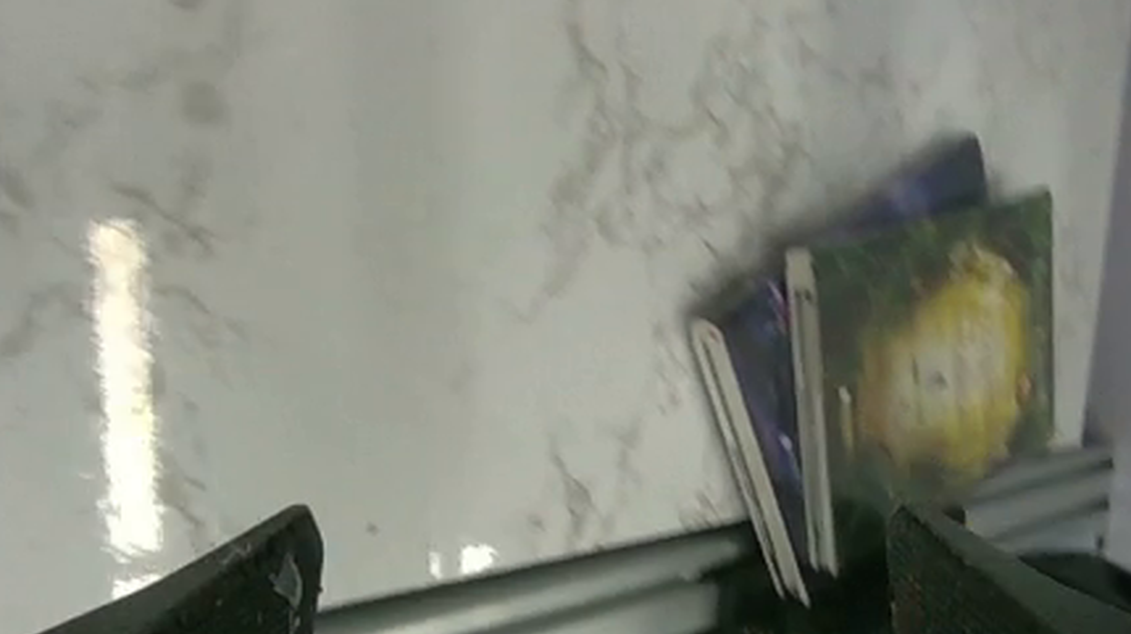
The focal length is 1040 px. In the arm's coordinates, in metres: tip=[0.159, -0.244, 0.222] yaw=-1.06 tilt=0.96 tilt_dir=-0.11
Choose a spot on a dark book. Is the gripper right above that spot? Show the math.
Dark book: at (924, 361)
Where the gripper would land: (156, 380)
Error right in the picture ~ 0.345 m
Error up in the picture ~ -0.018 m
Picture right, in the arm's axes = (cos(yaw), sin(yaw)) = (cos(-1.06), sin(-1.06)) = (0.489, -0.872)
Picture up, in the arm's axes = (-sin(yaw), cos(yaw)) = (0.872, 0.489)
Move = error right * picture right + error up * picture up = 0.345 * (0.489, -0.872) + (-0.018) * (0.872, 0.489) = (0.153, -0.310) m
Target = tip + move = (0.159, -0.244) + (0.153, -0.310) = (0.312, -0.554) m
Distance to move = sqrt(0.153**2 + (-0.310)**2) = 0.346 m
Lined up (within 0.02 m)? 0.346 >= 0.02, so no
